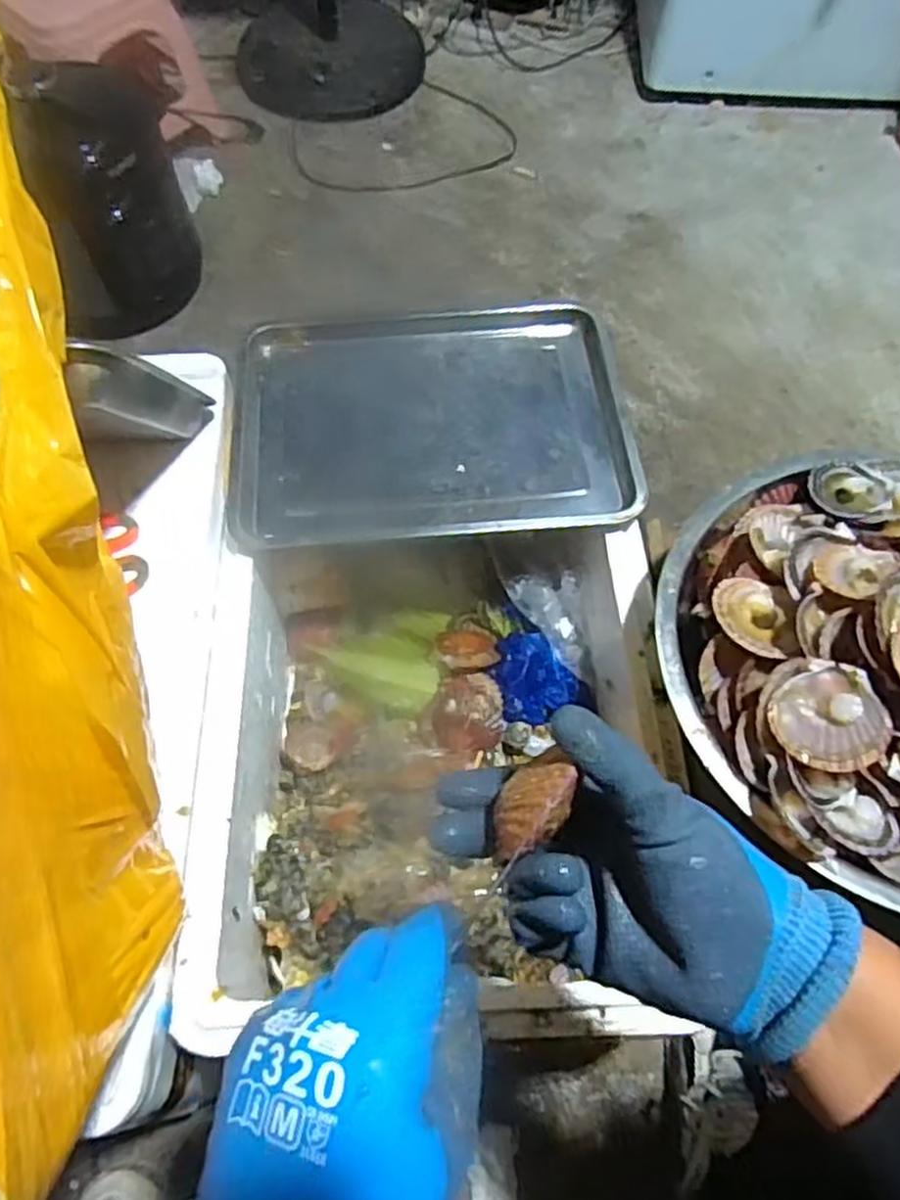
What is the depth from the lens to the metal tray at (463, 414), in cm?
78.4
